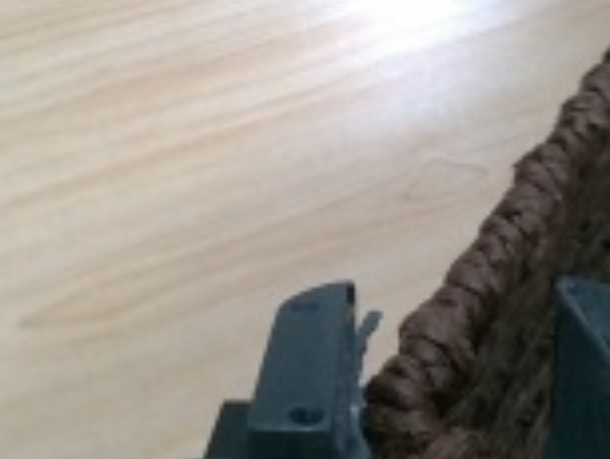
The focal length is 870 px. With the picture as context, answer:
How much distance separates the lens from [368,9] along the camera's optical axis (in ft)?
1.137

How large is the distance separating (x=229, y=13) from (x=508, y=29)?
0.109m

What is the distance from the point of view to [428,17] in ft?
1.132

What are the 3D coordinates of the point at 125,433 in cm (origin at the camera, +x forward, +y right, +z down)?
(22.9, -4.7, 5.4)

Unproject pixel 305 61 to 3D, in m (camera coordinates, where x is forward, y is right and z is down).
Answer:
(0.325, 0.001, -0.061)

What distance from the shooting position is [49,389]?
23.6 centimetres

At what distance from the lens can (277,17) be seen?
340 millimetres

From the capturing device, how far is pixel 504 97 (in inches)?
12.54

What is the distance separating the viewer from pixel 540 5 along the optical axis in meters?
0.354

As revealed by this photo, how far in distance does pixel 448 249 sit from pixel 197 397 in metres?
0.092

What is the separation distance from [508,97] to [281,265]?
114mm

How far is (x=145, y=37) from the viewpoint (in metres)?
0.329

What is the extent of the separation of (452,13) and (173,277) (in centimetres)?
16.4

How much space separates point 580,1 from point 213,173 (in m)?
0.176

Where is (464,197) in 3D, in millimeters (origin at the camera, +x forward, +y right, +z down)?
(287, 53, -10)

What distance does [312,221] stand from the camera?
277 millimetres

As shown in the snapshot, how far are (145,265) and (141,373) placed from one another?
3.7 cm

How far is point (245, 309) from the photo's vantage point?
255mm
